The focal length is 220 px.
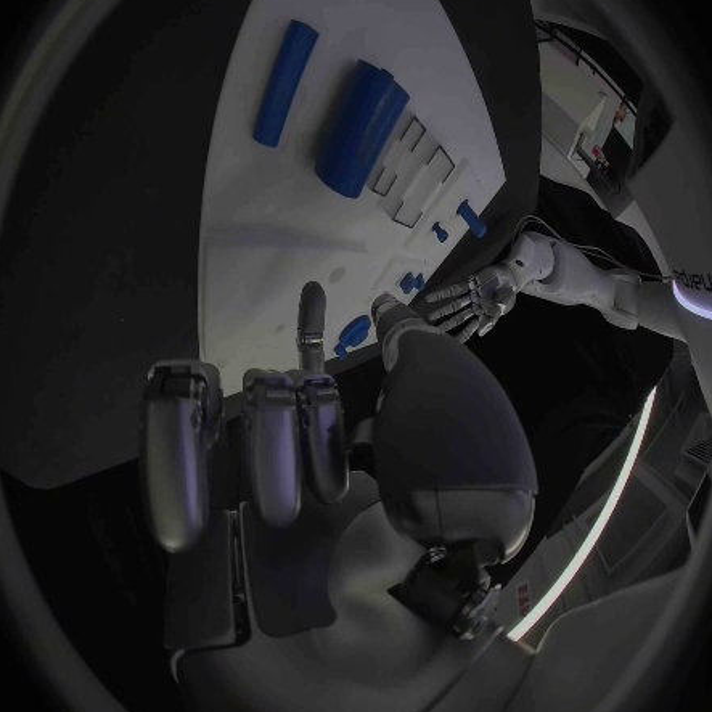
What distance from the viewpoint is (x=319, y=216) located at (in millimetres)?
149

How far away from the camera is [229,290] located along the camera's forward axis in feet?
0.443

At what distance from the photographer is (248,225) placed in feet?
0.391

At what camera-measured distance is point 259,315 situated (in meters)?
0.178

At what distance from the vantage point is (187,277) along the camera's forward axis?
12.0 cm

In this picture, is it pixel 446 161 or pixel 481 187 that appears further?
pixel 481 187

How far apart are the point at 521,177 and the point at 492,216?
0.090 m

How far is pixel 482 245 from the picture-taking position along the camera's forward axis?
449 millimetres

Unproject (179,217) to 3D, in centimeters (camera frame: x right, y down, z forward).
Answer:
(-10.2, -6.3, 8.8)

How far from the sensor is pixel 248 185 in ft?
0.327

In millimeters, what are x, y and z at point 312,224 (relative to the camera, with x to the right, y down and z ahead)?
(-33, -81, 152)

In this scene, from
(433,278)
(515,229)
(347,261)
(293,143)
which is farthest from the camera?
(515,229)

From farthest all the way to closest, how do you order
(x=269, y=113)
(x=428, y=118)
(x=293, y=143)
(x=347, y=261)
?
(x=347, y=261) → (x=428, y=118) → (x=293, y=143) → (x=269, y=113)

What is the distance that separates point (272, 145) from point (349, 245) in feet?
0.378

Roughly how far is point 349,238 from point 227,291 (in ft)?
0.376

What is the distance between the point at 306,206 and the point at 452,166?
0.443 ft

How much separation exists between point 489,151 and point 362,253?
200 millimetres

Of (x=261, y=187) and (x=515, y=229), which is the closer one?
(x=261, y=187)

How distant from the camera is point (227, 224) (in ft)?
0.358

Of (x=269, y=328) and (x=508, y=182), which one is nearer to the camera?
(x=269, y=328)

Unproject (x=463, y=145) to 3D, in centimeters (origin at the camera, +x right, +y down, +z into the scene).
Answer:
(11.2, -17.1, 16.4)

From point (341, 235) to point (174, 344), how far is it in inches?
6.86

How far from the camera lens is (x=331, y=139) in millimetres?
94
